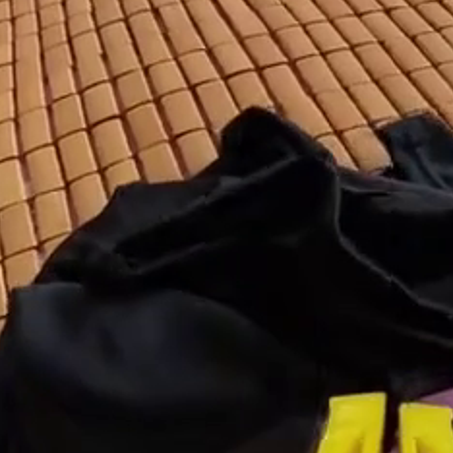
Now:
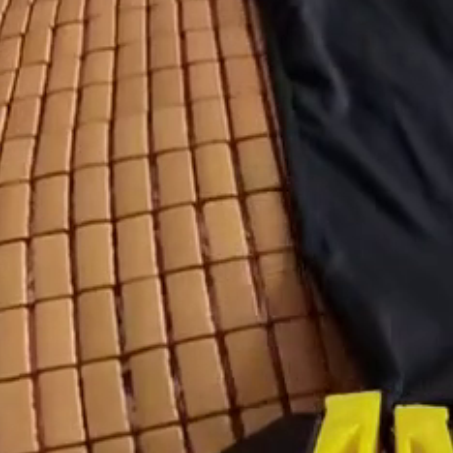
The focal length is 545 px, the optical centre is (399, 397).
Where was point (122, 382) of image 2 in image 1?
out of view
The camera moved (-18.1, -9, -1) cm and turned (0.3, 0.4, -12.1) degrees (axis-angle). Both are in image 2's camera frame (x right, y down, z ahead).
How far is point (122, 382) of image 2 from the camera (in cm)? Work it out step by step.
Match in image 1: out of view, so can't triangulate
Estimated depth ≈ 26.0 cm
